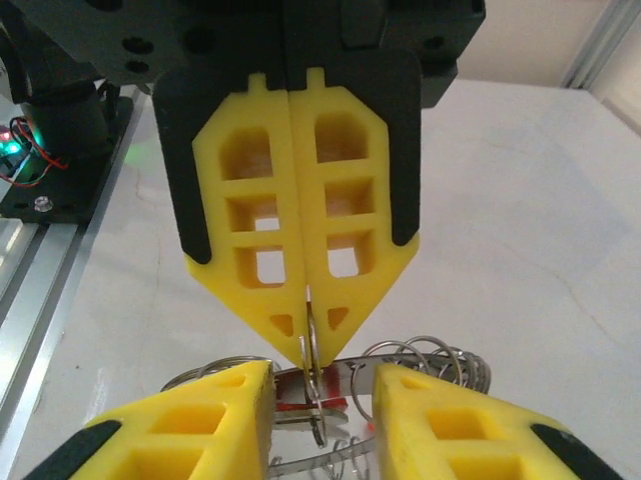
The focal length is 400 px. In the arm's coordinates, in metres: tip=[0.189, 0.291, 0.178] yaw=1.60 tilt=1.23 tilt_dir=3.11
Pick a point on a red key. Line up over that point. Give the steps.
Red key: at (291, 406)
Spot straight below the gripper: (324, 380)
Gap right in the picture ≈ -0.007 m
Gap up in the picture ≈ -0.002 m
Picture right, in the arm's axes = (cos(yaw), sin(yaw)) = (cos(1.60), sin(1.60)) = (-0.029, 1.000)
Picture up, in the arm's axes = (-sin(yaw), cos(yaw)) = (-1.000, -0.029)
Move = gap right × picture right + gap up × picture up = -0.007 × (-0.029, 1.000) + (-0.002) × (-1.000, -0.029) = (0.002, -0.007) m
Target = tip + move = (0.189, 0.291) + (0.002, -0.007) = (0.191, 0.284) m
Length of the move = √(0.002² + (-0.007)²) = 0.007 m
Already lined up (within 0.02 m)? 0.007 < 0.02, so yes
